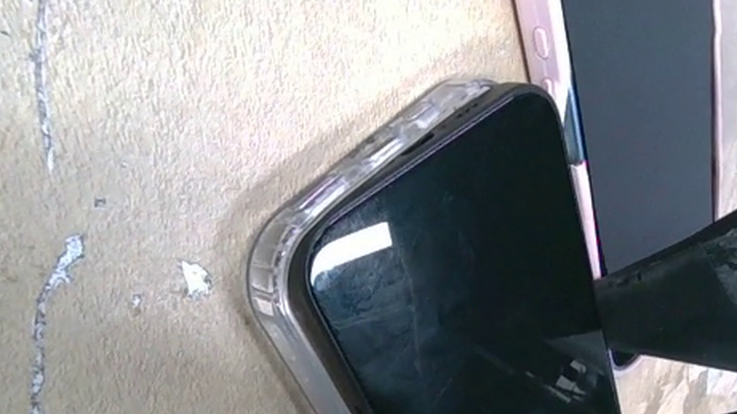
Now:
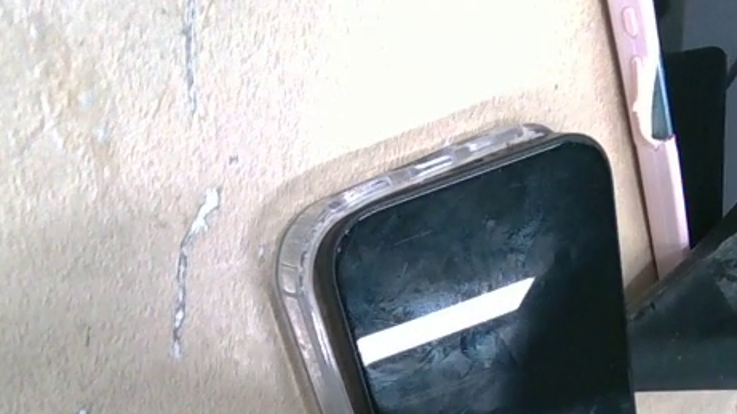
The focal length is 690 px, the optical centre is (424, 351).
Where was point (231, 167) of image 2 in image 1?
[96, 210]
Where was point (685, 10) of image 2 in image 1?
[603, 30]
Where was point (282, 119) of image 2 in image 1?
[158, 153]
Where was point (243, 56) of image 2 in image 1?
[109, 84]
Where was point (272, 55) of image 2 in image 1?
[144, 81]
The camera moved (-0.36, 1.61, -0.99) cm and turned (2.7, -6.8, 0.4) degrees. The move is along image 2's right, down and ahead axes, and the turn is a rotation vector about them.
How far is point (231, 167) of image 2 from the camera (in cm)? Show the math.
Match in image 1: (96, 210)
Lens distortion: small
Without the rotation = (96, 210) rotated by (-2.7, 6.8, -0.4) degrees = (193, 251)
Disparity in y = 251 - 167 = 84 px
Pixels from centre = 251 - 351 = -100 px
Depth = (focal length · move down - pixels from centre · move ahead) / disparity = (690 · 1.61 - (-100) · (-0.99)) / 84 = (1110.9 - 99) / 84 = 1011.9 / 84 = 12.0 cm
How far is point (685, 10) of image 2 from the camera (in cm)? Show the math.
Match in image 1: (603, 30)
Lens distortion: small
Without the rotation = (603, 30) rotated by (-2.7, 6.8, -0.4) degrees = (687, 56)
Disparity in y = 56 - 10 = 46 px
Pixels from centre = 56 - 351 = -295 px
Depth = (focal length · move down - pixels from centre · move ahead) / disparity = (690 · 1.61 - (-295) · (-0.99)) / 46 = (1110.9 - 292.05) / 46 = 818.85 / 46 = 17.8 cm
